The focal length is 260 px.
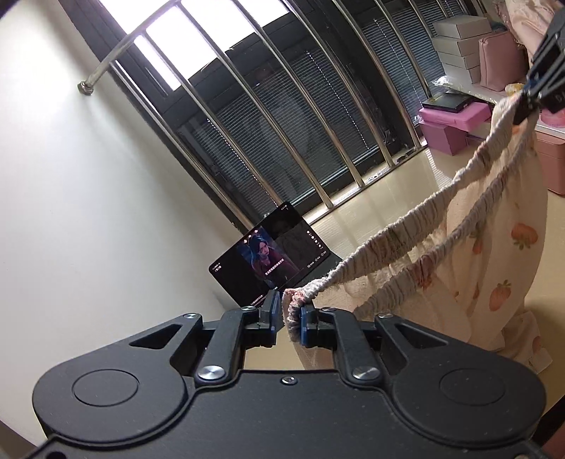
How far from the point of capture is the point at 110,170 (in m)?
0.551

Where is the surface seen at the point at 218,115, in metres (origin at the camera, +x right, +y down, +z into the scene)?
(-0.226, -0.365, 0.752)

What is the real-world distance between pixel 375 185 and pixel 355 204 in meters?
0.100

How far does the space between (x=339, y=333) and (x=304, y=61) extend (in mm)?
841

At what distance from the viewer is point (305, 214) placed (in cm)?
93.0

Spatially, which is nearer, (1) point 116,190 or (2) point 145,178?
(1) point 116,190

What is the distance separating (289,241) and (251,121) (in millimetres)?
395

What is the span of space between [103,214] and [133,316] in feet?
0.762

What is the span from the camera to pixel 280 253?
27.64 inches

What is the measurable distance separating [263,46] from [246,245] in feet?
1.934

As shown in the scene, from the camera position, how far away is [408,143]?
0.829 metres

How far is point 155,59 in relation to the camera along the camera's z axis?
616mm

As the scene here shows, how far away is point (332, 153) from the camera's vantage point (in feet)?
2.721

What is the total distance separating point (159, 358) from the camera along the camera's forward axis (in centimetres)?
6.1

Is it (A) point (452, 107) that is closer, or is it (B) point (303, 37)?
(A) point (452, 107)

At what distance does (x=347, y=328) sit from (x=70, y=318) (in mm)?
421

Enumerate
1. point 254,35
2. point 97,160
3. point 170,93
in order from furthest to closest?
point 170,93, point 254,35, point 97,160

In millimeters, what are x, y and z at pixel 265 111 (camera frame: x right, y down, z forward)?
(-70, -345, 697)

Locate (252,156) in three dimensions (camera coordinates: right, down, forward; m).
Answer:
(-0.121, -0.244, 0.824)

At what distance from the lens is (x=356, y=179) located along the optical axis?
2.741ft

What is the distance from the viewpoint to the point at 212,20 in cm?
57.1

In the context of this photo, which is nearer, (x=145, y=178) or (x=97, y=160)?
(x=97, y=160)

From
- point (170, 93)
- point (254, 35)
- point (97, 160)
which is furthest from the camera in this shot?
point (170, 93)
